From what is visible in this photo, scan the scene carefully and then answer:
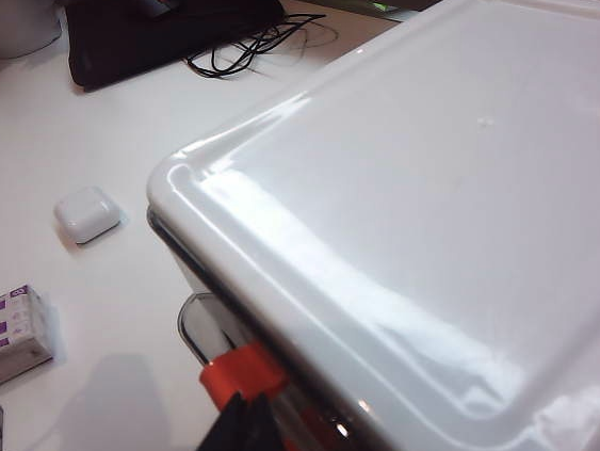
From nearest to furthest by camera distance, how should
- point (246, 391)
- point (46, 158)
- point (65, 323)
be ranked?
1. point (246, 391)
2. point (65, 323)
3. point (46, 158)

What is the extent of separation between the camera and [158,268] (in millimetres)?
351

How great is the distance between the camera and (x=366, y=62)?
17.5cm

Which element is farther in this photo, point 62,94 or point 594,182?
point 62,94

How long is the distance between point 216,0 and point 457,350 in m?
0.72

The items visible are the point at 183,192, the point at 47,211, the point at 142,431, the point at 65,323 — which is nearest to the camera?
the point at 183,192

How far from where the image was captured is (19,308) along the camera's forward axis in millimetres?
305

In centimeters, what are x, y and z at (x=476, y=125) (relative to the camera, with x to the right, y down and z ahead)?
(4.8, -2.7, 13.3)

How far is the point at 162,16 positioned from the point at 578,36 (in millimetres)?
641

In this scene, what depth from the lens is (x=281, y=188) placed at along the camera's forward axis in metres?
0.13

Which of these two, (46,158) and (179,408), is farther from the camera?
(46,158)

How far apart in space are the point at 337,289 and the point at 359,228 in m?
0.02

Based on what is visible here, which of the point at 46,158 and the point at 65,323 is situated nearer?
the point at 65,323

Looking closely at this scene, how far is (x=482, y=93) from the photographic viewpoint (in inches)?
5.68

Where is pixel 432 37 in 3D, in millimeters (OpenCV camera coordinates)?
(49, -69, 180)

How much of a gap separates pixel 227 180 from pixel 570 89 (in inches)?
4.00

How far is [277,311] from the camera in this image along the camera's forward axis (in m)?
0.10

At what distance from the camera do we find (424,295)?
0.10 m

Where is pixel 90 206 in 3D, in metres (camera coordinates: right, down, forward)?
(-0.168, -0.015, 0.389)

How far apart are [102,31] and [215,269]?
27.82 inches

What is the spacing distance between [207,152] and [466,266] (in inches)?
3.41

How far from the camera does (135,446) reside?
10.05 inches

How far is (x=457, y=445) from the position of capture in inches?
2.90
